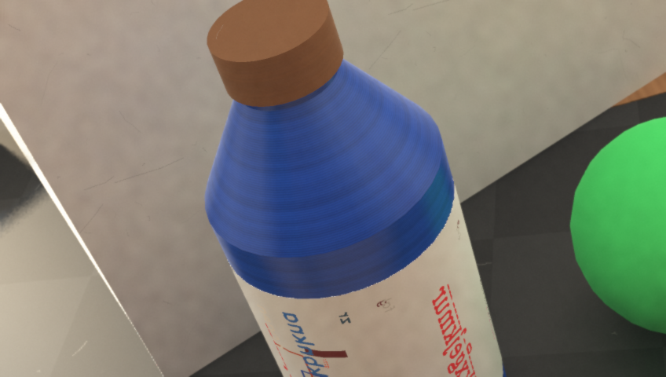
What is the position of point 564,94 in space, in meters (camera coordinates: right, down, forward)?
(0.089, -0.036, 0.412)

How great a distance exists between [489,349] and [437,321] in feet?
0.119

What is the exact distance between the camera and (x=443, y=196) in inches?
10.71

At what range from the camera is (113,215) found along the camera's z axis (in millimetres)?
336

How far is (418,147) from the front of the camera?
0.874ft

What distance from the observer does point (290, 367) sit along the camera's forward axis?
0.299m

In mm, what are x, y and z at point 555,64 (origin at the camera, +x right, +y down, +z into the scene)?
(83, -46, 402)

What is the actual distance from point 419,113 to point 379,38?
0.083m

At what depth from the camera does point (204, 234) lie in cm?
35.7

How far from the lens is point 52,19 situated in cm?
29.6

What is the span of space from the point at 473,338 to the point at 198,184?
0.104 meters

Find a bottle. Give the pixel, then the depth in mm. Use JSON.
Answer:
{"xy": [339, 208], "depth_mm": 255}

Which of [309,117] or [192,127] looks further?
[192,127]

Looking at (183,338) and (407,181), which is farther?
(183,338)

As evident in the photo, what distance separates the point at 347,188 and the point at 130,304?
128mm

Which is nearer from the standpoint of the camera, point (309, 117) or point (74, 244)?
point (309, 117)

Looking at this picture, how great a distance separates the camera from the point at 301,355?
0.288 metres

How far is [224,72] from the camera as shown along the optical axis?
0.819 ft
